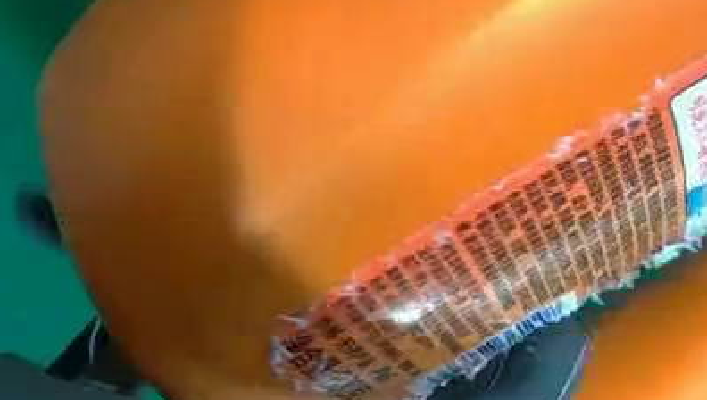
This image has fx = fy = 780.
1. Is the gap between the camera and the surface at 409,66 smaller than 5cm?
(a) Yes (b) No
b
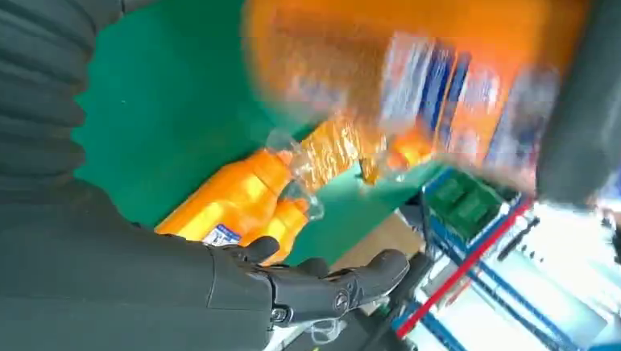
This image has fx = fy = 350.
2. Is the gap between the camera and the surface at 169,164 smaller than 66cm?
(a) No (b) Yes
b
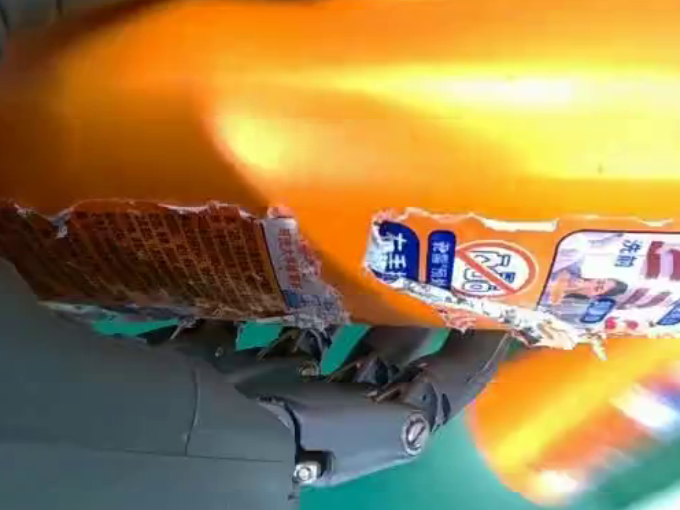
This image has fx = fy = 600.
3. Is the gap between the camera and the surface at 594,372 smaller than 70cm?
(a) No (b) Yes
b
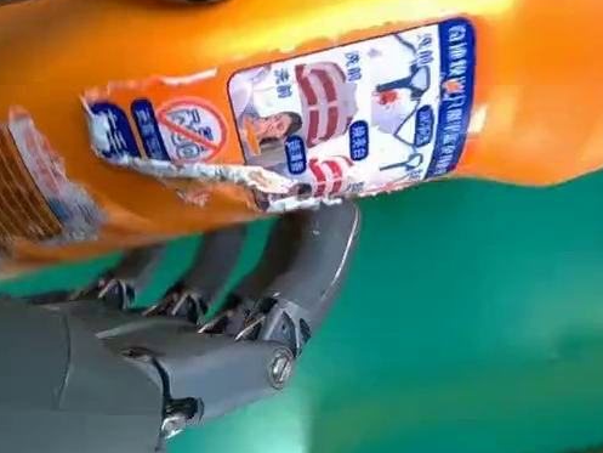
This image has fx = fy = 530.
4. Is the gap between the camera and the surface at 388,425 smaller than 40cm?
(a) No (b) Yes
b
